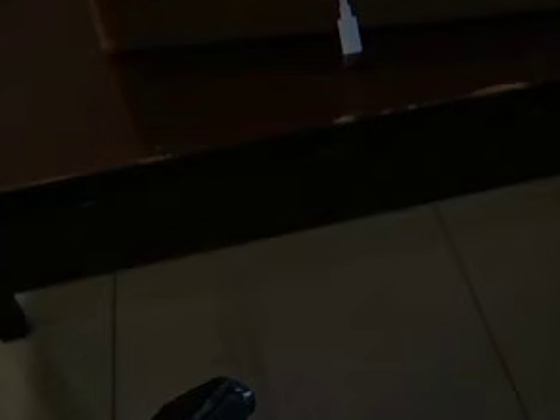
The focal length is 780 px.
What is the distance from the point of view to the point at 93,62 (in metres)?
0.44

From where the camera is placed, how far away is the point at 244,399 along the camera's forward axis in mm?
105

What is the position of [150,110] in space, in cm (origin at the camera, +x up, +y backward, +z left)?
(4.8, -39.8, 6.1)

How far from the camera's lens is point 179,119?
0.39 metres

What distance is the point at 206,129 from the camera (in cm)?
37.8

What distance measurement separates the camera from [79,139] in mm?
389

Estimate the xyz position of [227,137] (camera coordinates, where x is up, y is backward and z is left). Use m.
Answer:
(0.033, -0.371, 0.023)

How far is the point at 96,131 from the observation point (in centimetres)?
39.2

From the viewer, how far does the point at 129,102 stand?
406mm

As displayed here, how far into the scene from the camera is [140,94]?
41.1 centimetres

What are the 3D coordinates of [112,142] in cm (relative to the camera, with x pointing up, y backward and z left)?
(3.0, -38.3, 7.6)

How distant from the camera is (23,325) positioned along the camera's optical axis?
132.6 cm
